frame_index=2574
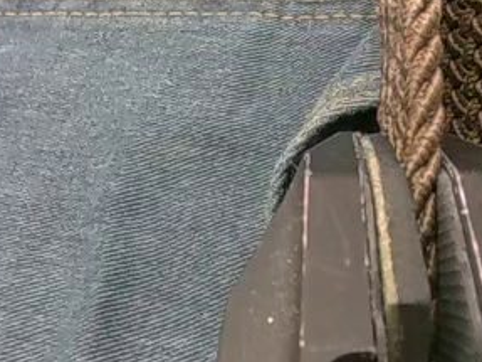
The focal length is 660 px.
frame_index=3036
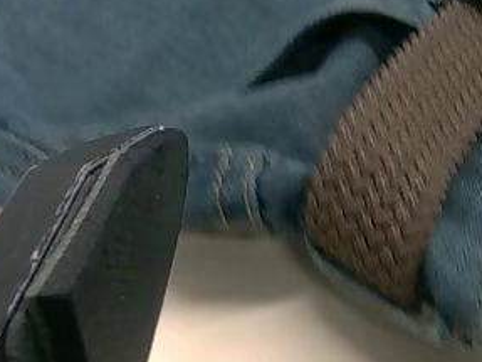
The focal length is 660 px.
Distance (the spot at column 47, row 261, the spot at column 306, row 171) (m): 0.123
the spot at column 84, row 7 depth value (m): 0.280
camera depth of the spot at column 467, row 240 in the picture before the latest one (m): 0.066
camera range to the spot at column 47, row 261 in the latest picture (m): 0.066
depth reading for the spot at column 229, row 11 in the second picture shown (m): 0.261
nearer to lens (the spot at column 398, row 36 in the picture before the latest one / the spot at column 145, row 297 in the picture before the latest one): spot at column 398, row 36 in the picture before the latest one
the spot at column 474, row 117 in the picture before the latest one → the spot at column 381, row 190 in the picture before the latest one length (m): 0.030
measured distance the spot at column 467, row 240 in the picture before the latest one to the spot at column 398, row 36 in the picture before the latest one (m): 0.028
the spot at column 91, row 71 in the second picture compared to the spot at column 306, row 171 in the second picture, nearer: spot at column 306, row 171 in the second picture
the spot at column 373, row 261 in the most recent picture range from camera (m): 0.162
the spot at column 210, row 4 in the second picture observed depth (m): 0.267
